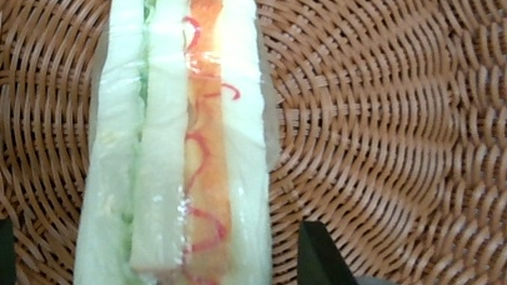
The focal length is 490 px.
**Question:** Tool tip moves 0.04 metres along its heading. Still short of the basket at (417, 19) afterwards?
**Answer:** Yes

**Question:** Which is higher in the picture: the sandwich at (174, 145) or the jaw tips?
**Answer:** The sandwich at (174, 145)

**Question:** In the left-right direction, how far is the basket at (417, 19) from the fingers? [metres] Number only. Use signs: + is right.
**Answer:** 0.12

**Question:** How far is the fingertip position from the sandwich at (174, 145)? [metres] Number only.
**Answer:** 0.05

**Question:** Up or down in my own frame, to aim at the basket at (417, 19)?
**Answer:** up

